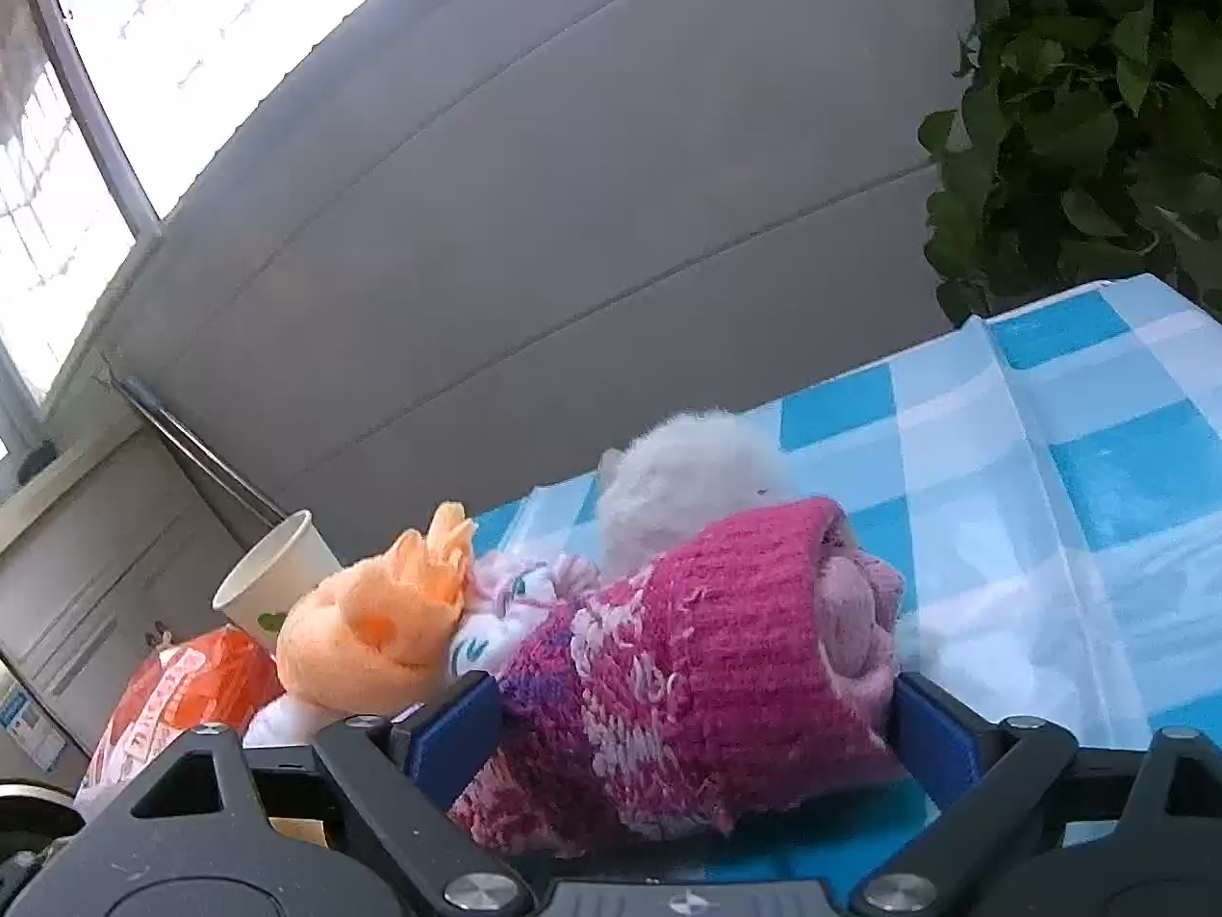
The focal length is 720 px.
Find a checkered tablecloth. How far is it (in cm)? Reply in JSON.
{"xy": [1169, 498], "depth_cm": 16.4}
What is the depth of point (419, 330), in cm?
81.9
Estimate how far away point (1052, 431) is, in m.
0.212
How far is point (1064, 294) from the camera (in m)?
0.274
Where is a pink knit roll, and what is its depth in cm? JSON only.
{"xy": [698, 672], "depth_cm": 11.2}
